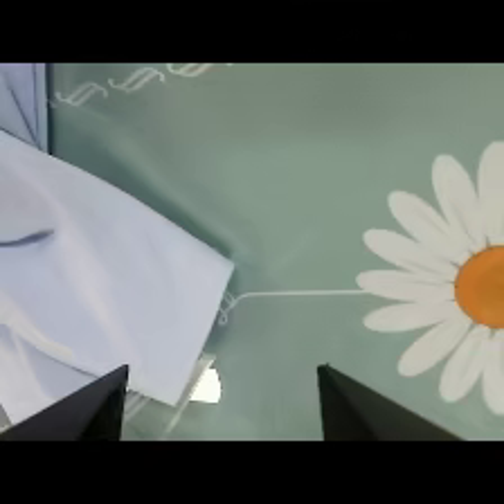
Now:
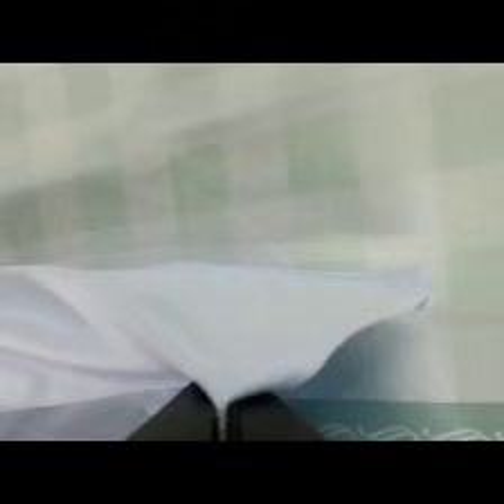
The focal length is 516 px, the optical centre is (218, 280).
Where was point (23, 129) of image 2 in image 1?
out of view
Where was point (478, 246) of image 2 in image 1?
out of view
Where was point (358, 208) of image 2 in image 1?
out of view
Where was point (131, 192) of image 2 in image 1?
out of view
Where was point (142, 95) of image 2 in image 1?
out of view
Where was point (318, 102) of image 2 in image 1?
out of view
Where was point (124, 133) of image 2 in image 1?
out of view
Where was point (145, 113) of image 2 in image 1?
out of view
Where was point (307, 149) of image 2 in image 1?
out of view
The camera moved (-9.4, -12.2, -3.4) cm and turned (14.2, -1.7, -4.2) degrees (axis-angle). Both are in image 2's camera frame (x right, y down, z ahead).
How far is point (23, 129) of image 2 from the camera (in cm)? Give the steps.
Same point in image 1: out of view, so can't triangulate
Depth ≈ 38.6 cm
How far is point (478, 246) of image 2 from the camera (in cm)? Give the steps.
Same point in image 1: out of view, so can't triangulate
Depth ≈ 24.9 cm
